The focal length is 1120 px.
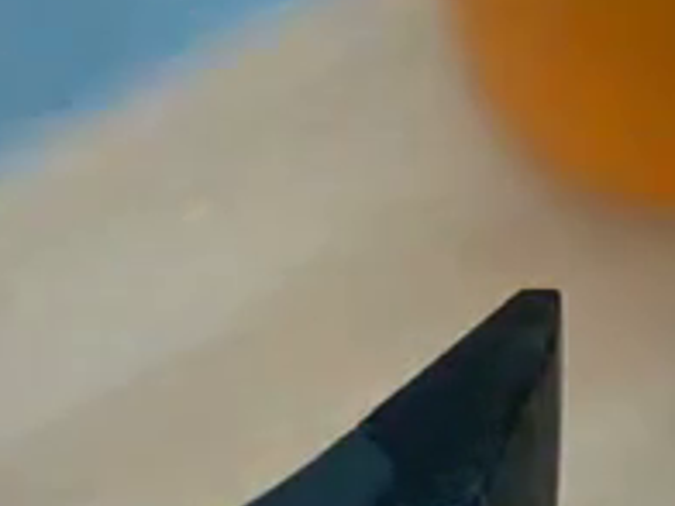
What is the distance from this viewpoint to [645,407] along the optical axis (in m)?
0.188

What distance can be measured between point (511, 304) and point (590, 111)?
77 millimetres

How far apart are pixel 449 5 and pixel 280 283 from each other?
0.217 ft

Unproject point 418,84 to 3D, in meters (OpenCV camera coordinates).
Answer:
(0.016, -0.033, 0.218)

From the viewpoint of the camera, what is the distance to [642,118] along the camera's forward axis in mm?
165

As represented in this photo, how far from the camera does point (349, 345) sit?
0.200m

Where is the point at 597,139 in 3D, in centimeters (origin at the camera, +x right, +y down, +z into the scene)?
(4.2, -1.8, 17.7)

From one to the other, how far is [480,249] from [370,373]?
29mm

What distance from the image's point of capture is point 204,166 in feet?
0.713

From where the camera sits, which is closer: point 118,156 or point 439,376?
point 439,376

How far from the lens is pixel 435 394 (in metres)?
0.082

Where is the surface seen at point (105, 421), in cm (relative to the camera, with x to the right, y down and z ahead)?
(-3.7, 2.7, 20.2)

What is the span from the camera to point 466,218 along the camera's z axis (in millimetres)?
206

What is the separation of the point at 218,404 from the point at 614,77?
8.8 cm

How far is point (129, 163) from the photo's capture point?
0.220 metres

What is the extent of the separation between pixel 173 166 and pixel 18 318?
1.46 inches

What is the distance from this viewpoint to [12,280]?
0.702 ft

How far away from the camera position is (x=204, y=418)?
200 mm

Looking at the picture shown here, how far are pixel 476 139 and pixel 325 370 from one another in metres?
0.051
